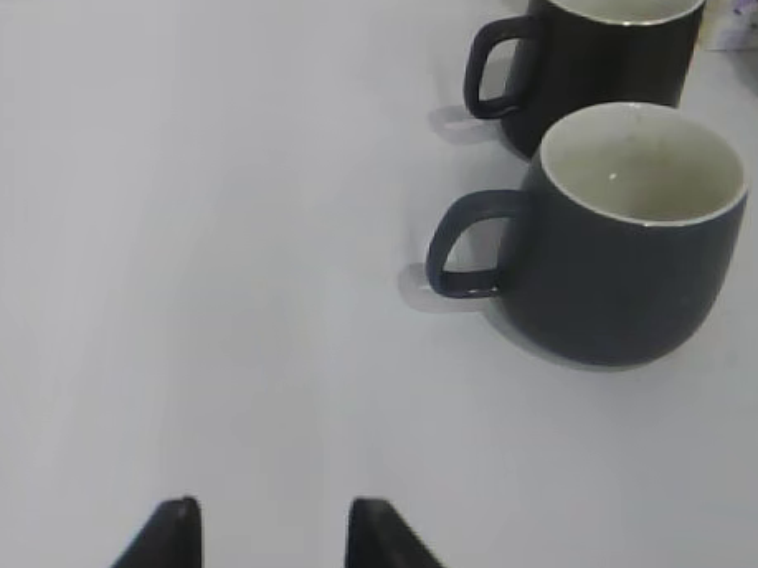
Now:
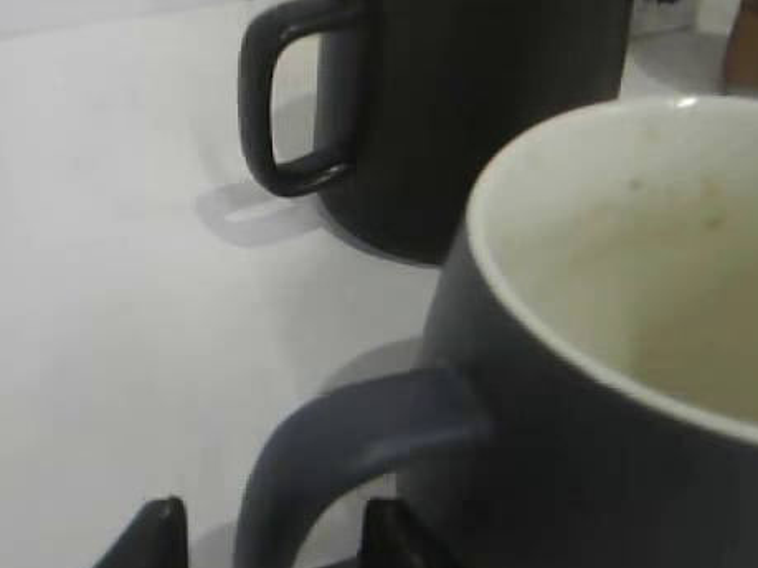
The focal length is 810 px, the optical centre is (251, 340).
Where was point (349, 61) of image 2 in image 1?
[530, 54]
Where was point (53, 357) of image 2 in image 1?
[347, 181]
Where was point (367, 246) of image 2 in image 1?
[520, 154]
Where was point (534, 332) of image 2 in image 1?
[550, 178]
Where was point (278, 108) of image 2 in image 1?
[489, 63]
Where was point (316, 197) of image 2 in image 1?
[498, 121]
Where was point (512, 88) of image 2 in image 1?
[609, 82]
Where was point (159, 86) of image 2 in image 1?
[418, 37]
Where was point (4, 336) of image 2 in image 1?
[323, 167]
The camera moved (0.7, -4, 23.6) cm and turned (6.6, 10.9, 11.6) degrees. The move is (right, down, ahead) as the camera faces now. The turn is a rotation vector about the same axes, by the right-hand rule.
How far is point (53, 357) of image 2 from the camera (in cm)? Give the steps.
Match in image 1: (347, 181)
Lens distortion: small
With the camera's turn undone = (347, 181) rotated by (-6.6, -10.9, -11.6) degrees = (169, 276)
Parallax in x = 169 - 53 = 116 px
Pixels from centre = 169 - 251 = -82 px
Depth = (focal length * move right - pixels from centre * move ahead) / parallax = (810 * 0.7 - (-82) * 23.6) / 116 = (567 - (-1935.2)) / 116 = 2502.2 / 116 = 21.6 cm
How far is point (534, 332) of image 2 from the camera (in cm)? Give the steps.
Match in image 1: (550, 178)
Lens distortion: small
With the camera's turn undone = (550, 178) rotated by (-6.6, -10.9, -11.6) degrees = (355, 240)
Parallax in x = 355 - 534 = -179 px
Pixels from centre = 355 - 251 = 104 px
Depth = (focal length * move right - pixels from centre * move ahead) / parallax = (810 * 0.7 - 104 * 23.6) / (-179) = (567 - 2454.4) / (-179) = -1887.4 / (-179) = 10.5 cm
